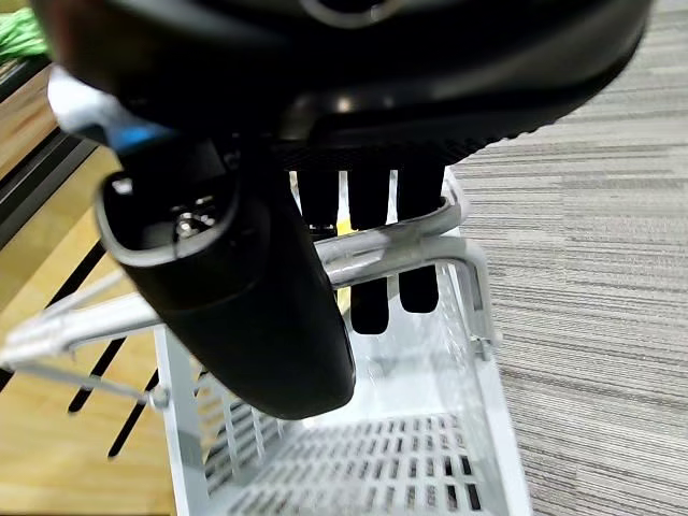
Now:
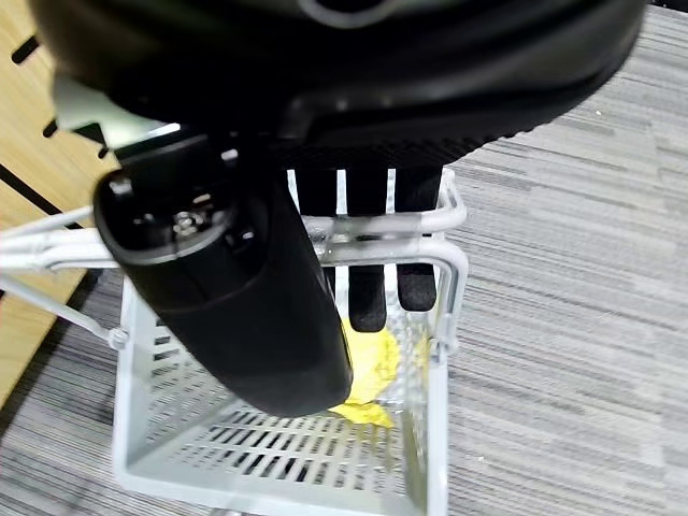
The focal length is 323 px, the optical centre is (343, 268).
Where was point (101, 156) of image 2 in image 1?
hidden
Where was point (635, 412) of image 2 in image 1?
out of view
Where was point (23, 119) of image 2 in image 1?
hidden
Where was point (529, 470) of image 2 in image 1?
out of view
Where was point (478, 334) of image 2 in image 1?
[663, 351]
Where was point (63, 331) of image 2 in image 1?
hidden
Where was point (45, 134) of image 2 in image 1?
hidden
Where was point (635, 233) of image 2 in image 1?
out of view
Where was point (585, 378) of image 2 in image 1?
out of view
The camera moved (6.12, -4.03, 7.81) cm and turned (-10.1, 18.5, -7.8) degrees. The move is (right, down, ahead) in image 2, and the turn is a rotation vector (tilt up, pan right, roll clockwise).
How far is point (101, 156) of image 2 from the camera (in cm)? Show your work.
In image 1: hidden, so can't triangulate
Depth by eye ≈ 57.9 cm
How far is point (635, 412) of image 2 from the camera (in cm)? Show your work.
In image 1: out of view, so can't triangulate
Depth by eye ≈ 57.4 cm
